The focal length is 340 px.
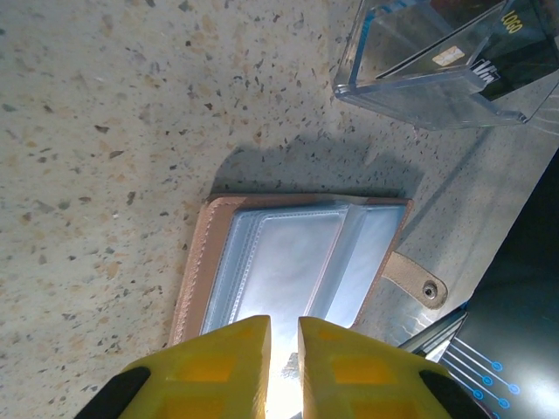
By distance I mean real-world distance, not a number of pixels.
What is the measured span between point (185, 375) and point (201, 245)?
0.06m

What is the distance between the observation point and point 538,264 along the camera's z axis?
0.60m

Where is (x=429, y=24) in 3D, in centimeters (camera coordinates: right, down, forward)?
(5.6, -6.9, 12.7)

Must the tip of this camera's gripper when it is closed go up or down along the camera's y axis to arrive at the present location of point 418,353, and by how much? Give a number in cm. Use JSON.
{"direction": "down", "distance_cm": 18.8}

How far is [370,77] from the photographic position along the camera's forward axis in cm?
14.3

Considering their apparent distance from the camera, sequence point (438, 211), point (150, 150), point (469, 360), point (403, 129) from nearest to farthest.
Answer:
point (150, 150), point (403, 129), point (438, 211), point (469, 360)

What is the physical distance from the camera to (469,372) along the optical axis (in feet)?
2.22

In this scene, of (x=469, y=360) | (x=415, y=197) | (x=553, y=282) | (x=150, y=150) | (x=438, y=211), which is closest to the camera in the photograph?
(x=150, y=150)

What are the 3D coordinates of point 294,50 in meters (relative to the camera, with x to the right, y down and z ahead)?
(0.005, -0.054, 0.114)

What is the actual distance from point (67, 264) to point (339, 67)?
0.12 meters

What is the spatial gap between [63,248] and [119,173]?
0.084 ft

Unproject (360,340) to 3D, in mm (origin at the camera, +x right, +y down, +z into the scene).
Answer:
(17, 29, 73)

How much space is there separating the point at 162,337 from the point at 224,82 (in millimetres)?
99

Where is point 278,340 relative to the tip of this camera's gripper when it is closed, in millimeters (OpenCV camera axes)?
(-2, 34, 82)

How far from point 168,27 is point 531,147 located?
1.525 ft

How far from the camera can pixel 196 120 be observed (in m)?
0.10

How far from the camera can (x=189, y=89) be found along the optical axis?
9.6 centimetres

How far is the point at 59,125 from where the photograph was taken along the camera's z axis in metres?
0.08

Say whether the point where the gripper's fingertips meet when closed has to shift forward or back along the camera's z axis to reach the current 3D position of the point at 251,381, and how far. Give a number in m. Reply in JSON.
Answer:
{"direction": "back", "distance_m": 0.034}

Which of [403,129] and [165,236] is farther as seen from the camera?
[403,129]

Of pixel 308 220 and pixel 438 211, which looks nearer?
pixel 308 220

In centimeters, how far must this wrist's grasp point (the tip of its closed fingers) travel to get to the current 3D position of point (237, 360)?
2.8

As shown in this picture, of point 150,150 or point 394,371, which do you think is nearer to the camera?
point 394,371

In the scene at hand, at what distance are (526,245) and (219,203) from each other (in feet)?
2.24

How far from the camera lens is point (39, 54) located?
2.80 inches

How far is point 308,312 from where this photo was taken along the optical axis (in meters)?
0.18

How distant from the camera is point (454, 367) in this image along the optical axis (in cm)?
69.7
